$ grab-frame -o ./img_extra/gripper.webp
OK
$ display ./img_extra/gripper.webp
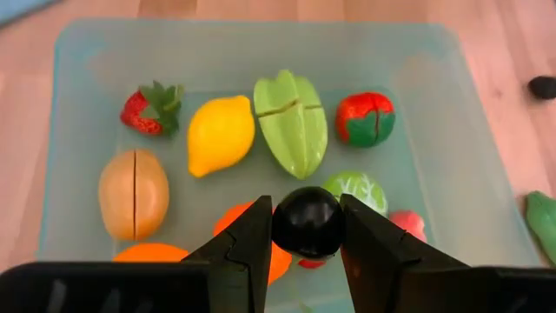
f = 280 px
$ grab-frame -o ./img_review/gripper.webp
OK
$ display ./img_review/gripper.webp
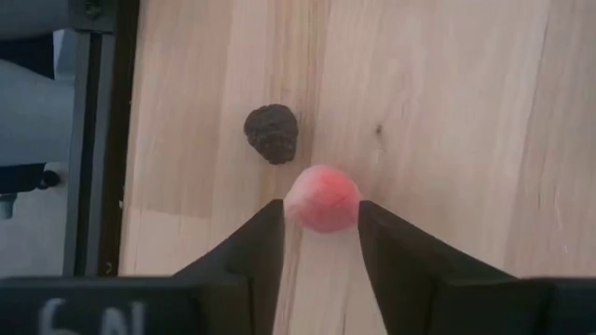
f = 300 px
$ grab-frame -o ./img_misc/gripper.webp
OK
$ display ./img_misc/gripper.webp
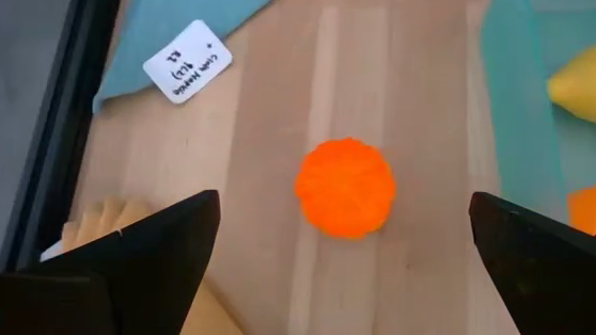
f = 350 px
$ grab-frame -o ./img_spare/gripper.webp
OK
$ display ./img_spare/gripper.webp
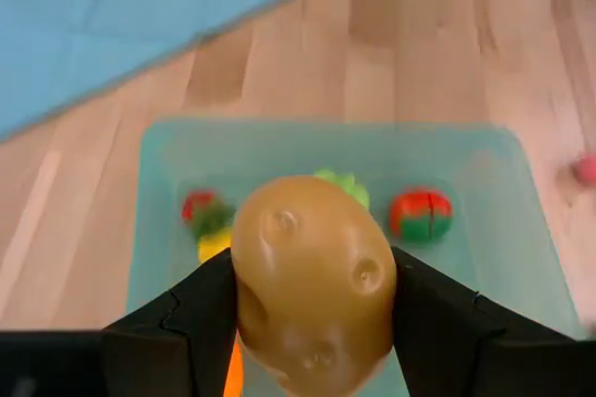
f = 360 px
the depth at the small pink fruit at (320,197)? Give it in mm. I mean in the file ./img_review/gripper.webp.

121 millimetres

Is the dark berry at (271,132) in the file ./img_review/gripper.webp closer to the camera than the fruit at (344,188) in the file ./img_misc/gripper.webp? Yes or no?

Yes

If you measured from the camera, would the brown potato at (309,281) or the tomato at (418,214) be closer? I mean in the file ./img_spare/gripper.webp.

The brown potato

